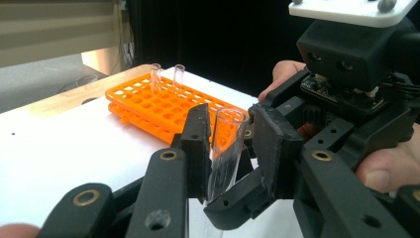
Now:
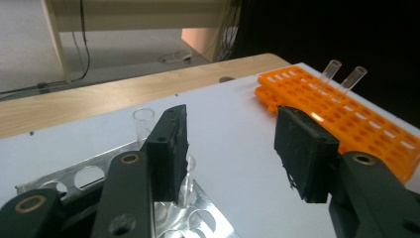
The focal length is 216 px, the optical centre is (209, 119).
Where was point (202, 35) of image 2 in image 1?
[104, 56]
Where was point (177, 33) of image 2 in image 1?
[77, 58]
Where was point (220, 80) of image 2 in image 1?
[82, 103]
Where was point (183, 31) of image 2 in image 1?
[83, 55]
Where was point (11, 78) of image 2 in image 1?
out of view
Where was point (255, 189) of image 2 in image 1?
hidden
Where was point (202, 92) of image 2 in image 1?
[50, 122]
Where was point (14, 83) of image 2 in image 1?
out of view
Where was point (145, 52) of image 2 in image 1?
[40, 86]
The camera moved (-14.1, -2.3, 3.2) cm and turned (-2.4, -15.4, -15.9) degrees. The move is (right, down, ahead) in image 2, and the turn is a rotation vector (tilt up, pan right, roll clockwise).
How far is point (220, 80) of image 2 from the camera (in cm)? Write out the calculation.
In image 1: (82, 103)
Lens distortion: small
With the camera's turn undone = (82, 103) rotated by (2.4, 15.4, 15.9) degrees = (159, 73)
Disparity in x = 159 − 220 = -61 px
Pixels from centre = 159 − 209 = -50 px
Depth = (focal length × move right − pixels from centre × move ahead) / disparity = (216 × (-14.1) − (-50) × 3.2) / (-61) = (-3045.6 − (-160)) / (-61) = -2885.6 / (-61) = 47.3 cm
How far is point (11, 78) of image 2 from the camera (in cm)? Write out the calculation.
In image 1: out of view, so can't triangulate
Depth by eye ≈ 134.0 cm
